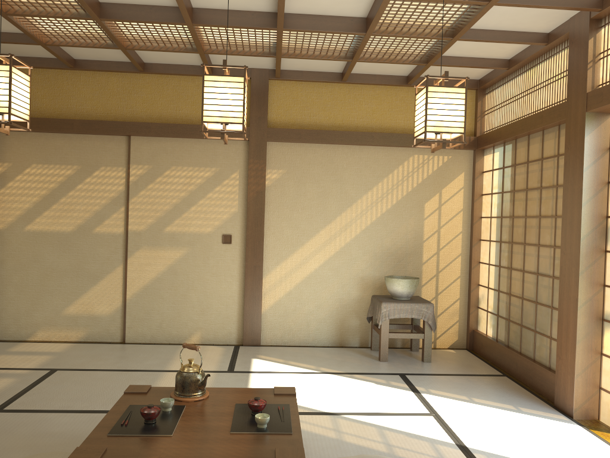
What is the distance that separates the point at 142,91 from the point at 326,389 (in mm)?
3645

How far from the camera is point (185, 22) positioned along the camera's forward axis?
4152 millimetres

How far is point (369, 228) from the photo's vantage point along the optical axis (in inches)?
231

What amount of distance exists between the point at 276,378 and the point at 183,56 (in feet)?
10.8

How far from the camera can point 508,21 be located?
4.15 meters

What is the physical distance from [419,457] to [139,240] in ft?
12.4

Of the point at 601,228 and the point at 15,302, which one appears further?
the point at 15,302

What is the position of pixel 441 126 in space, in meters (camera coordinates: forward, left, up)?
(2.79, -0.72, 0.54)

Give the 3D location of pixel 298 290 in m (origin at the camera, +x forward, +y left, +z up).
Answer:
(5.82, 0.08, -0.68)

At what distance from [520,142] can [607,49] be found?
1.36 metres

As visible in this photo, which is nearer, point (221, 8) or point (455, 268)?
point (221, 8)

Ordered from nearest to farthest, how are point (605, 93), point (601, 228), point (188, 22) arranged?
point (605, 93)
point (601, 228)
point (188, 22)

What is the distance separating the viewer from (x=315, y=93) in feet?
19.0

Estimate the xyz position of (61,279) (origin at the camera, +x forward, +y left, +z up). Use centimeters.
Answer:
(568, 263, -54)

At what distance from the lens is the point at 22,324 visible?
18.6 ft

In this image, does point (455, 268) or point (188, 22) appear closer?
point (188, 22)

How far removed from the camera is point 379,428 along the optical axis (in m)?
3.54

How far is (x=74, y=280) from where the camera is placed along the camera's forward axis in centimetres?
570

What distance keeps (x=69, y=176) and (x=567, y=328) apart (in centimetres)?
499

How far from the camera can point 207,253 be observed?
5.75m

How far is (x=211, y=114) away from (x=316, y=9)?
1.91m

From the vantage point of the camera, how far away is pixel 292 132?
572 centimetres

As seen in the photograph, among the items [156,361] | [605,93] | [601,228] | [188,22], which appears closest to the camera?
[605,93]
